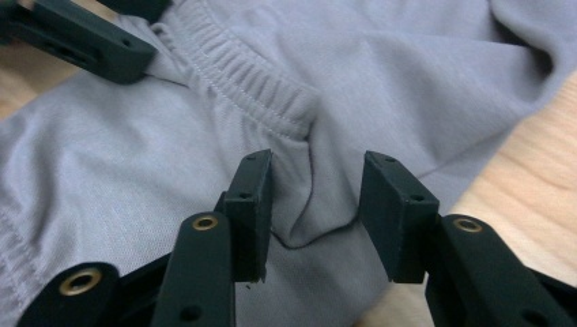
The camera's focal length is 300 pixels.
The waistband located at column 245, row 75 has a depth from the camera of 12.1 centimeters.
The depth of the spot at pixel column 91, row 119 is 11.8 centimeters.
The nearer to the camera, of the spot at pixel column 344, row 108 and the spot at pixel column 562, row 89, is the spot at pixel column 344, row 108.
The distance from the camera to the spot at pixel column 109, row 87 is 12.7 centimeters.
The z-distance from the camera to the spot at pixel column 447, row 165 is 10.3 centimeters.
